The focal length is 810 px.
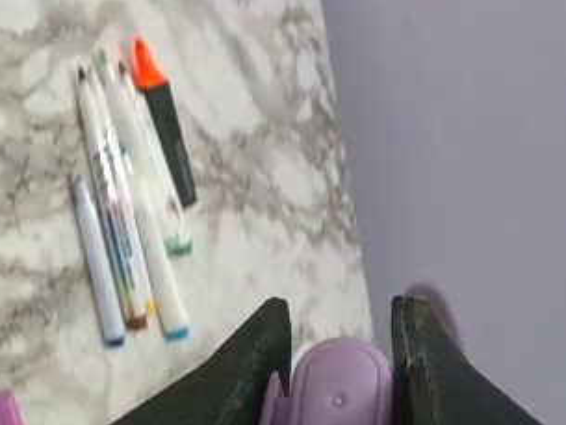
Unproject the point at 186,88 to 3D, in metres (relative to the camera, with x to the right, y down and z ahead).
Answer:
(-0.059, -0.079, 0.521)

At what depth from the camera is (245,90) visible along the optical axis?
604 mm

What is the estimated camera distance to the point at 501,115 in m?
0.759

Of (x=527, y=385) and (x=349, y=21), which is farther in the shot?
(x=349, y=21)

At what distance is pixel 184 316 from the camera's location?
45.3cm

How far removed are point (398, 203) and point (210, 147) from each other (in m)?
0.312

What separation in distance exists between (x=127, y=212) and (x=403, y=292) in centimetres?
43.5

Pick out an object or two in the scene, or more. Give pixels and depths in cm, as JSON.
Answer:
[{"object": "loose markers", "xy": [123, 225], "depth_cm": 41.8}]

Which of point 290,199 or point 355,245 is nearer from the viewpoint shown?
point 290,199

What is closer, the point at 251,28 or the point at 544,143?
the point at 251,28

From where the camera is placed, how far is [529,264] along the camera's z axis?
75.1cm

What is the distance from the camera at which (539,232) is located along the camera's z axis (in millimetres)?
747

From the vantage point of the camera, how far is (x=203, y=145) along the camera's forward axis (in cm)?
52.9

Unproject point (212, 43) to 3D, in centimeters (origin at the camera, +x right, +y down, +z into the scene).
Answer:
(-4.7, -11.6, 56.5)

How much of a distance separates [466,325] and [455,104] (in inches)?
8.56

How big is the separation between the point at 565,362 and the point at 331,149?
0.986 feet

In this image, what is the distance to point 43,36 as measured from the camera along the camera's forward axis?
0.401 metres

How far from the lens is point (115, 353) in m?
0.411
